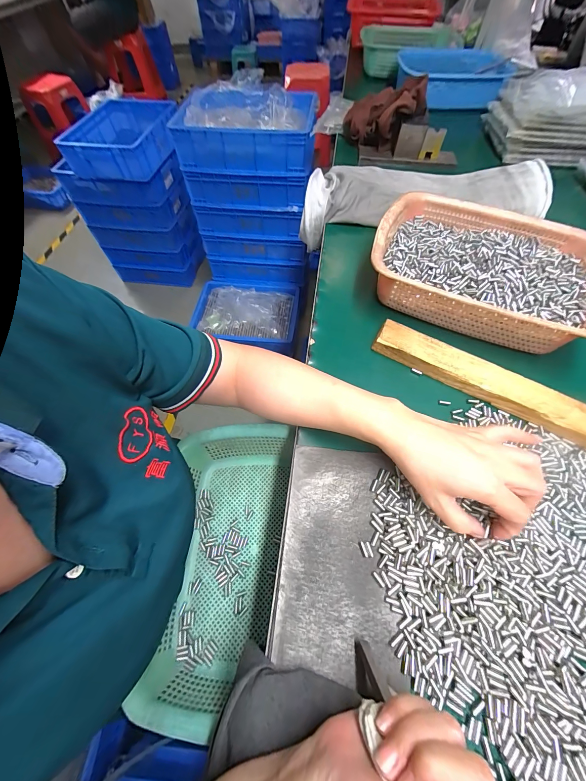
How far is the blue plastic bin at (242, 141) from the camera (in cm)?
86.1
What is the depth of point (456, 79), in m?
0.734
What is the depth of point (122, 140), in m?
0.975
